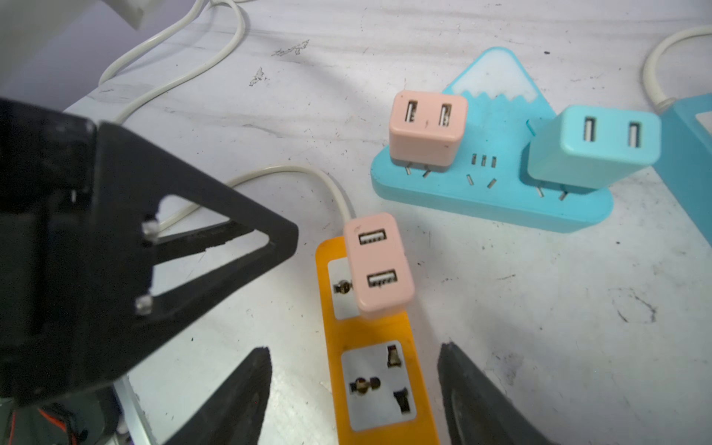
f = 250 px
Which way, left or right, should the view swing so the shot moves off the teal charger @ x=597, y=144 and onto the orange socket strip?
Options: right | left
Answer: left
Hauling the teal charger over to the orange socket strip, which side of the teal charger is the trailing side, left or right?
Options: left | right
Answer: right
